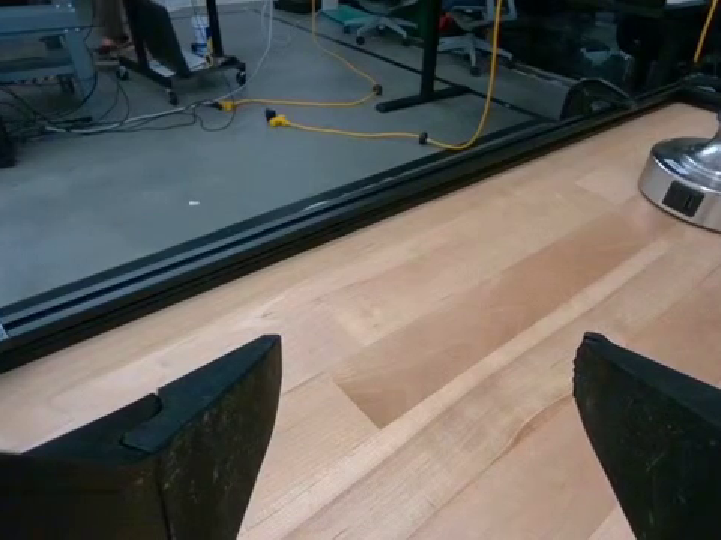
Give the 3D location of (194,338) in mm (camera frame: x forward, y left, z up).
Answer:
(290, 97, -40)

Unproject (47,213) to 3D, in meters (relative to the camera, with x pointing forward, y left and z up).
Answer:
(1.855, 1.161, 0.209)

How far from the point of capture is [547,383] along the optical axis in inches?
10.51

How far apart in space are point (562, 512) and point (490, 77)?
3.186 m

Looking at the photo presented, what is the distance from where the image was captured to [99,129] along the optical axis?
2.414m

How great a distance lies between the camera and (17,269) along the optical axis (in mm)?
1604

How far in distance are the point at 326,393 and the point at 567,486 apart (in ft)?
0.414

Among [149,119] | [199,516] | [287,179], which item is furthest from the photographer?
[149,119]

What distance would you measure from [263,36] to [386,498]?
4.059 metres

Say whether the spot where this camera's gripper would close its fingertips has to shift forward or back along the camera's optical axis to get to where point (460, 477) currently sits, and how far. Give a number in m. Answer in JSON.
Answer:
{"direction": "forward", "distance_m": 0.116}

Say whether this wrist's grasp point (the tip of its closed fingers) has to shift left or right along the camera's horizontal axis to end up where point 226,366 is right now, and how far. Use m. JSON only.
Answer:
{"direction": "left", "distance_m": 0.040}

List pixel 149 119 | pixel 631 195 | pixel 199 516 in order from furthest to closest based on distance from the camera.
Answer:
pixel 149 119 → pixel 631 195 → pixel 199 516

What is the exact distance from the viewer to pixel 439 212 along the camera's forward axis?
15.85 inches

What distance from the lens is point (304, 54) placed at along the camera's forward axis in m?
3.495

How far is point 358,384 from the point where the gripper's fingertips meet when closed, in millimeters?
164

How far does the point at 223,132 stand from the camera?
2450 mm

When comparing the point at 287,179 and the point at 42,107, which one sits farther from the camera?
the point at 42,107

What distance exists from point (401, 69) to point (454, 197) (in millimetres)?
3218

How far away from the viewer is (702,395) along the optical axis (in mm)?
72

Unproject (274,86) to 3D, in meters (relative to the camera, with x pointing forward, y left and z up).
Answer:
(2.984, 0.520, 1.117)

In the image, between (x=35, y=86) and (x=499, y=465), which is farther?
(x=35, y=86)

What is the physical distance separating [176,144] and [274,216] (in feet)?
7.242

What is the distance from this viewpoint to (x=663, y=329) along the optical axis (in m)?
0.301

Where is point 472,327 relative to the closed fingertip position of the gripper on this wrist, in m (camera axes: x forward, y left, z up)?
(0.192, -0.054, -0.016)

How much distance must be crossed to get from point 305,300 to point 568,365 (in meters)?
0.166

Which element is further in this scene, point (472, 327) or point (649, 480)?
point (472, 327)

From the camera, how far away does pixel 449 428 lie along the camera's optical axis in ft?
0.802
